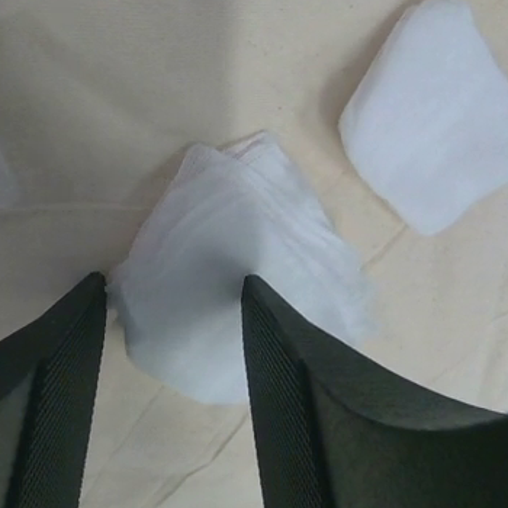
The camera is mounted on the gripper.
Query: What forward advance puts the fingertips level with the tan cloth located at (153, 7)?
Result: Around 32 millimetres to go.
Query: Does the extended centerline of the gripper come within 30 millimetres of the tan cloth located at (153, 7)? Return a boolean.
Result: False
